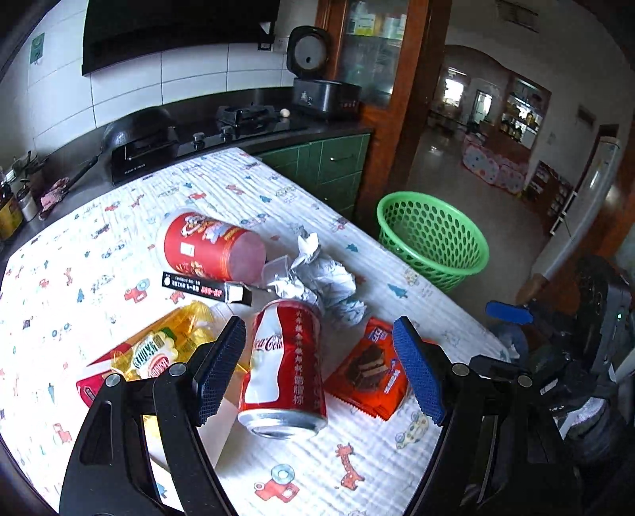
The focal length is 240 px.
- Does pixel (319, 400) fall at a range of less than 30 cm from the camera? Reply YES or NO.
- YES
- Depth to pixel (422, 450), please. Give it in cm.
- 17.4 cm
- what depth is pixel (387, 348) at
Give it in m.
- 0.237 m
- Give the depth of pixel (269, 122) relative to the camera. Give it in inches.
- 35.5 in
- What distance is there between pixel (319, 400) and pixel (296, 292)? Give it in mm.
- 102 mm
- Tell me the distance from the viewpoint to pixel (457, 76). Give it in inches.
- 138.5 in
